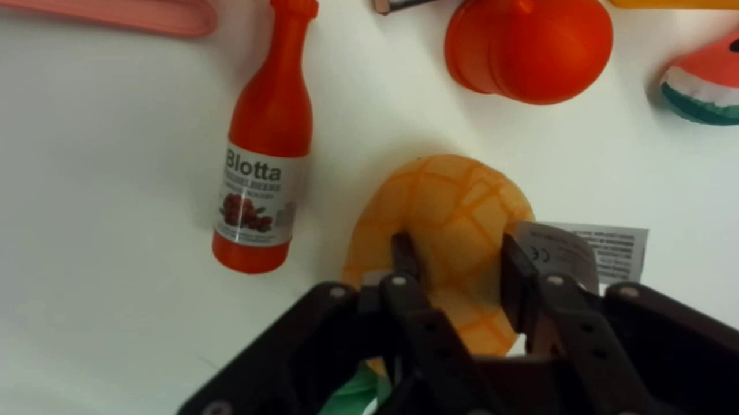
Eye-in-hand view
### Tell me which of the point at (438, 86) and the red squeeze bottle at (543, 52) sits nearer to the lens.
the red squeeze bottle at (543, 52)

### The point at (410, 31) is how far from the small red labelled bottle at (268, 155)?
around 3.2 inches

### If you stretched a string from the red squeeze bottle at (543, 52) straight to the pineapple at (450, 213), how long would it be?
around 2.5 inches

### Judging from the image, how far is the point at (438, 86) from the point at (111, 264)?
around 6.6 inches

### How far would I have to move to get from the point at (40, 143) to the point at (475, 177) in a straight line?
around 6.7 inches

